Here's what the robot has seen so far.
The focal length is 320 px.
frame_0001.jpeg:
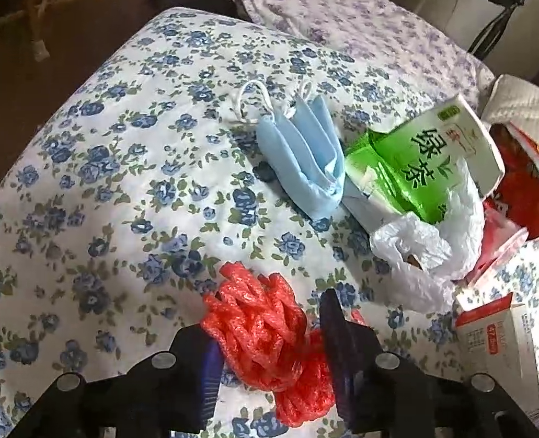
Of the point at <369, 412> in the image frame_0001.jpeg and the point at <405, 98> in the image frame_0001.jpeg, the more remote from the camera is the point at <405, 98> in the image frame_0001.jpeg.
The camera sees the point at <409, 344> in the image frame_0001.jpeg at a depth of 16.0 cm.
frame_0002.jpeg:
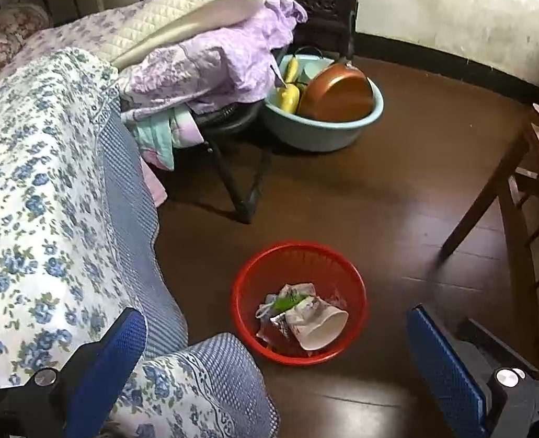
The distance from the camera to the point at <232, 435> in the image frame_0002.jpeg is 25.3 cm.
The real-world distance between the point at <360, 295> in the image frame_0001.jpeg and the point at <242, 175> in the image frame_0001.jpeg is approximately 9.8 cm.
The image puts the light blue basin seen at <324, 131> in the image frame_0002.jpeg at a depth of 80.5 cm.
